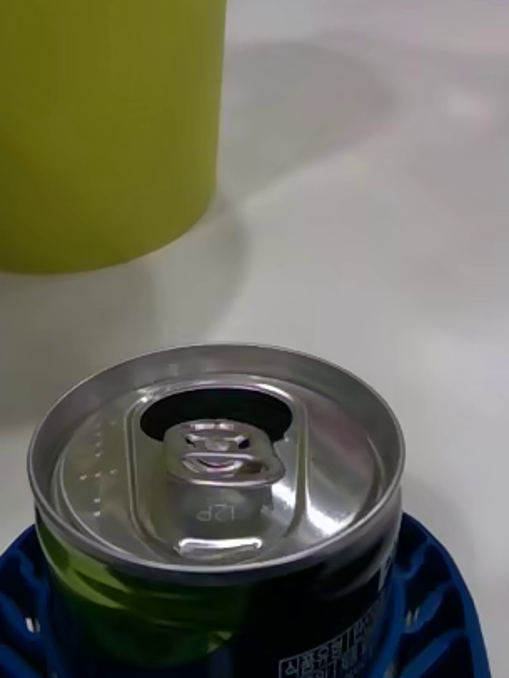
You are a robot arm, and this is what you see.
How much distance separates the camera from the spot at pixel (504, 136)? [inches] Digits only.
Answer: 15.8
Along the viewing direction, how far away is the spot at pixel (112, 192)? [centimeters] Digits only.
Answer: 28.1
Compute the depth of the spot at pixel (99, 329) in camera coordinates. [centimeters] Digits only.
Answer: 27.2
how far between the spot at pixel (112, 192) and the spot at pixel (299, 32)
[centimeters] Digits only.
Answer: 34.9
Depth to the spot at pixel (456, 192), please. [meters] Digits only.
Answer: 0.351
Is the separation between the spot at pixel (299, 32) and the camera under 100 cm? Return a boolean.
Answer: True
